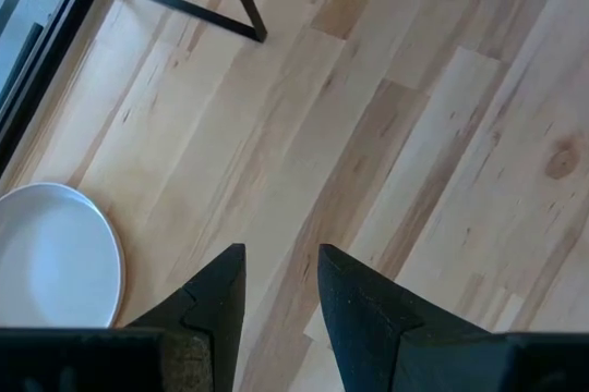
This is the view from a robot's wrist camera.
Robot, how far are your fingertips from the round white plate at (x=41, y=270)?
From the fingertips, the distance to the round white plate at (x=41, y=270) comes to 34.7 cm.
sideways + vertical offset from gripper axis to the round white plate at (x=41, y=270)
The alignment correction needed for the round white plate at (x=41, y=270) in gripper coordinates is 23.1 cm to the left and 13.9 cm down.
